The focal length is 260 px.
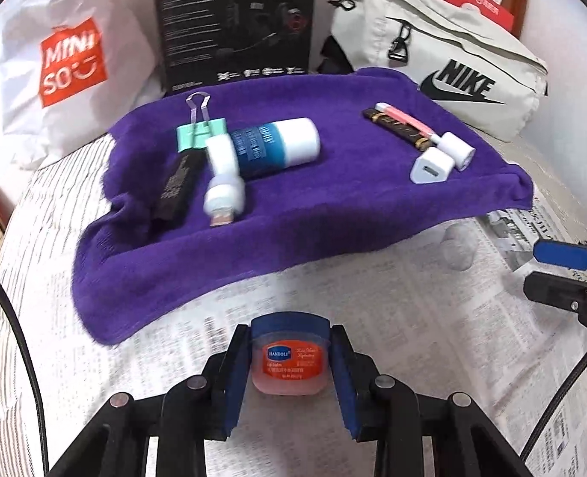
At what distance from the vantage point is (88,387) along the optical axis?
0.312 ft

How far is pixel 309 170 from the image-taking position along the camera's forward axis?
199 mm

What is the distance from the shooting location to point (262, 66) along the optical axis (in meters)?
0.322

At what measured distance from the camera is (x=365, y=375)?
0.262ft

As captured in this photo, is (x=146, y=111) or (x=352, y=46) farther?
(x=352, y=46)

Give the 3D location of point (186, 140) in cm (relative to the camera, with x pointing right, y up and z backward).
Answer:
(-9.2, 8.8, -20.6)

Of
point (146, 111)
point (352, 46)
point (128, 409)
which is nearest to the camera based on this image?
point (128, 409)

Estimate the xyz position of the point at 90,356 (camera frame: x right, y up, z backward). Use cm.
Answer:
(-11.7, -6.4, -10.7)

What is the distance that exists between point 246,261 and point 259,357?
0.050 meters

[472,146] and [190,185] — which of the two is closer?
[190,185]

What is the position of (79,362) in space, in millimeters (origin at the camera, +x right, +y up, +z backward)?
(-126, -68, -103)

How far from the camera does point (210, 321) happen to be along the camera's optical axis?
129mm

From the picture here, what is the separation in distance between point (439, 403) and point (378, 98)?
329 mm

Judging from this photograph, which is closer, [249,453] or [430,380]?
[249,453]

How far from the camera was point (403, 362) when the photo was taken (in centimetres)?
11.8

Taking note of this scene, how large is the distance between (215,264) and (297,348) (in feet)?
0.186

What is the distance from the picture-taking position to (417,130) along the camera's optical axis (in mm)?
249

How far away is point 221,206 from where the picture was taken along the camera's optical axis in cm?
15.2

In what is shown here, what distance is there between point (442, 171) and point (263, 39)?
0.293 meters

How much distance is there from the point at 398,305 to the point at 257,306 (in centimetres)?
7.9

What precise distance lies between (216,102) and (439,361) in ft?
0.958

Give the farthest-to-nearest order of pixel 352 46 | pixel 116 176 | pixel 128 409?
1. pixel 352 46
2. pixel 116 176
3. pixel 128 409

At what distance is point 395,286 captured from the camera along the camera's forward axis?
146 mm
